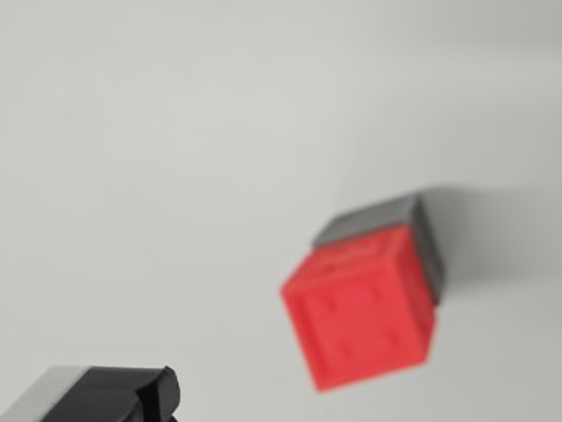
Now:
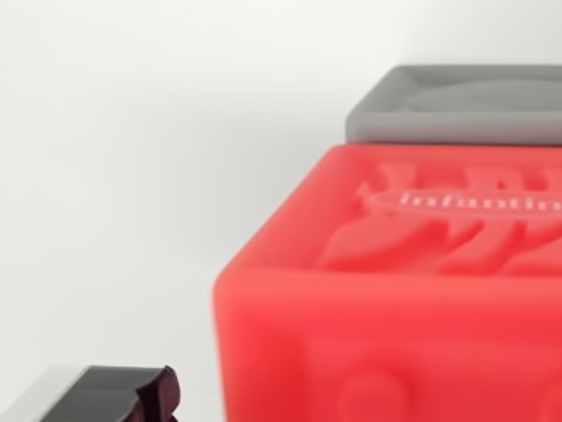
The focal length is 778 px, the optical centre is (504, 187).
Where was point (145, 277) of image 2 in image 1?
[258, 327]
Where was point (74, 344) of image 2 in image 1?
[237, 363]
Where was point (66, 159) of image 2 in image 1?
[217, 288]
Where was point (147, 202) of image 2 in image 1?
[251, 296]
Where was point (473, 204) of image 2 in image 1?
[339, 256]
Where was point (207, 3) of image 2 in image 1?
[254, 215]
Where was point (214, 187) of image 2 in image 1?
[275, 282]
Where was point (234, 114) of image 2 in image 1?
[275, 252]
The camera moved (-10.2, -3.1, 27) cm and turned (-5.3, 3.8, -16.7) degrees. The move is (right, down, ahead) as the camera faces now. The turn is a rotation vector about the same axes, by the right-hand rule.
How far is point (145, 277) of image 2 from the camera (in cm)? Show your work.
Same point in image 1: (258, 327)
Lens distortion: small
With the camera's turn undone = (258, 327) rotated by (5.3, -3.8, 16.7) degrees = (183, 172)
Disparity in y = 172 - 277 = -105 px
Pixels from centre = 172 - 187 = -15 px
Depth = (focal length * move down - pixels from centre * move ahead) / disparity = (778 * (-3.1) - (-15) * 27) / (-105) = (-2411.8 - (-405)) / (-105) = -2006.8 / (-105) = 19.1 cm
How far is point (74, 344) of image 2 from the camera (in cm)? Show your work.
Same point in image 1: (237, 363)
Lens distortion: small
With the camera's turn undone = (237, 363) rotated by (5.3, -3.8, 16.7) degrees = (152, 201)
Disparity in y = 201 - 344 = -143 px
Pixels from centre = 201 - 187 = 14 px
Depth = (focal length * move down - pixels from centre * move ahead) / disparity = (778 * (-3.1) - 14 * 27) / (-143) = (-2411.8 - 378) / (-143) = -2789.8 / (-143) = 19.5 cm
